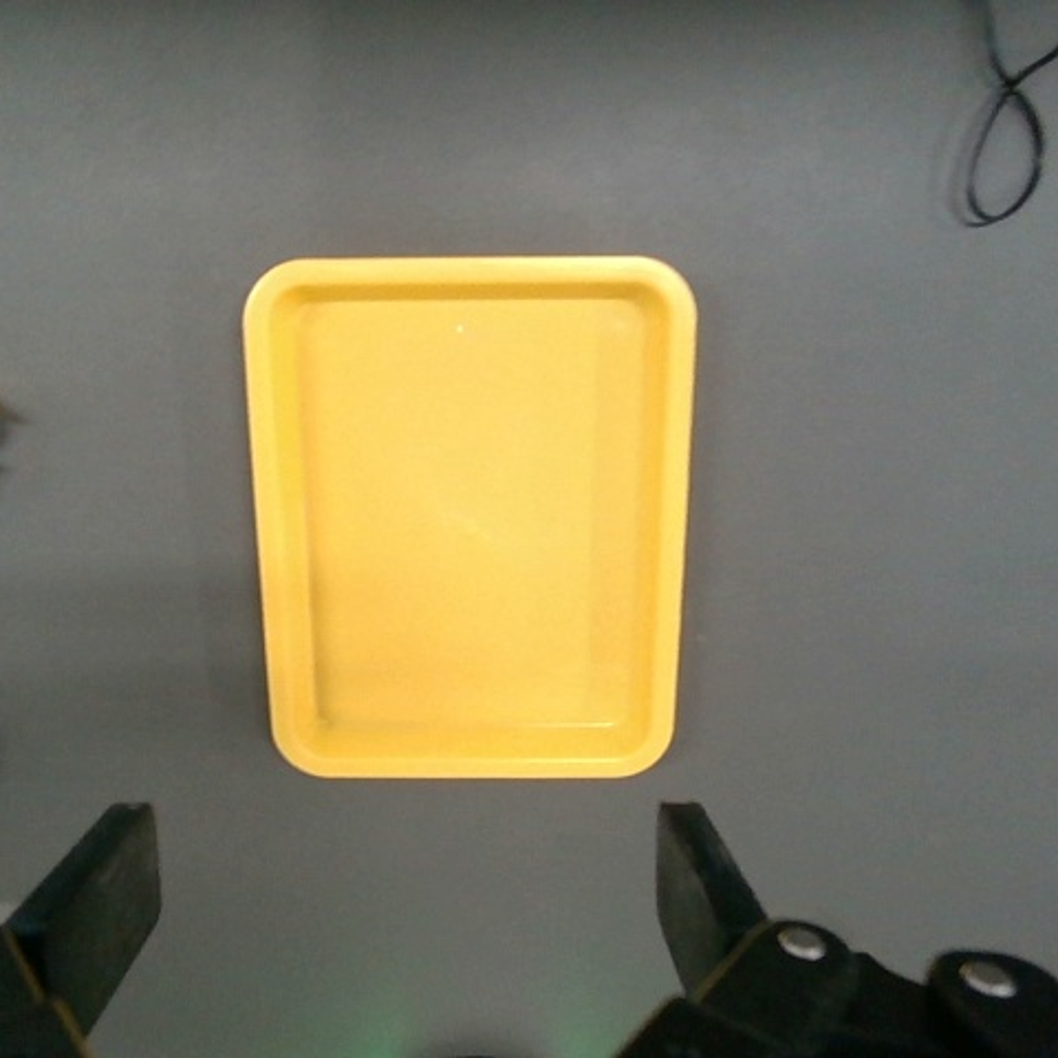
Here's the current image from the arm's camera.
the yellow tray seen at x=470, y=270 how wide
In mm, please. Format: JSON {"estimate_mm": 268}
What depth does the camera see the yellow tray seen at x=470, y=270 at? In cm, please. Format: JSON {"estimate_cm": 50}
